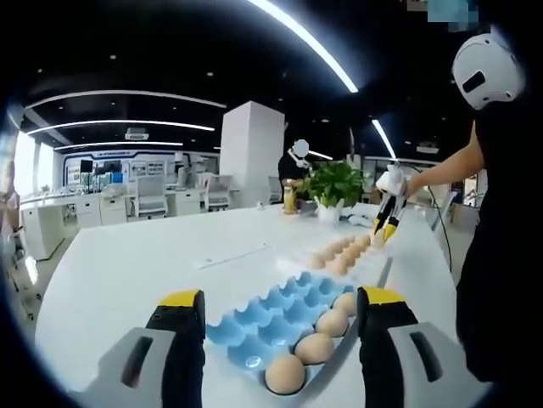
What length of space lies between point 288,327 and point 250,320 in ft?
0.181

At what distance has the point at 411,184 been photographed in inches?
15.54

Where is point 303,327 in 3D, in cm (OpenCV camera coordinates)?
(3.2, 15.2, 18.8)

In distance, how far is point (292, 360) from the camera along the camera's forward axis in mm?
128

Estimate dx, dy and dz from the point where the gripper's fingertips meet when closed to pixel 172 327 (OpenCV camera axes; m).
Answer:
(-0.046, 0.005, -0.066)

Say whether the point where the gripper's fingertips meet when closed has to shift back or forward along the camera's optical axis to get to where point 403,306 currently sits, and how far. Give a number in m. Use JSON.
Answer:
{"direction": "back", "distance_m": 0.056}

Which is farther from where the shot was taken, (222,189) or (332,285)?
(222,189)

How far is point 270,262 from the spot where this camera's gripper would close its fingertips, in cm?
34.6

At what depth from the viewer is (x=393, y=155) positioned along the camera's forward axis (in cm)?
420.7

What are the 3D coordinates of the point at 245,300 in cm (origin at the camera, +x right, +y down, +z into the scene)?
(-5.8, 16.9, 29.0)

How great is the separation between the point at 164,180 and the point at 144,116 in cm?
282.4

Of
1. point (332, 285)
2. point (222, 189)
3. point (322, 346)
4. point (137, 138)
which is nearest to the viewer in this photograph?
point (322, 346)

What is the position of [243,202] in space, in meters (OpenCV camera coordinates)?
(-0.588, -0.071, 3.109)

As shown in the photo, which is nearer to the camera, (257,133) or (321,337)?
(321,337)

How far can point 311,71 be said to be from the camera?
231.7 centimetres

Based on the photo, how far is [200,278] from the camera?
345mm

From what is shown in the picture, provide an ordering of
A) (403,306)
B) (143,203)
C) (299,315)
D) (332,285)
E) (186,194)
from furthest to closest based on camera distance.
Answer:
1. (186,194)
2. (143,203)
3. (332,285)
4. (299,315)
5. (403,306)

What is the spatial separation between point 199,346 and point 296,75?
3.343 m

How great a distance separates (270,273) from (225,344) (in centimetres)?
24.3

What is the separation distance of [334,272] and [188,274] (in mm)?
321

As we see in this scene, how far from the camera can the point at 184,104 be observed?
11.133 feet

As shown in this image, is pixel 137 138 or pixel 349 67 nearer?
pixel 349 67

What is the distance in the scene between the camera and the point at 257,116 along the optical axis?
9.718 ft

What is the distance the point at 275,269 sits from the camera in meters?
0.416

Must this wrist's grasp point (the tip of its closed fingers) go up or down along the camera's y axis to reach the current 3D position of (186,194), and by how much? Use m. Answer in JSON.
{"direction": "up", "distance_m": 0.243}

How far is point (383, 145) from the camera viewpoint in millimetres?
4103

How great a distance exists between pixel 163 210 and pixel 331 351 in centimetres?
269.7
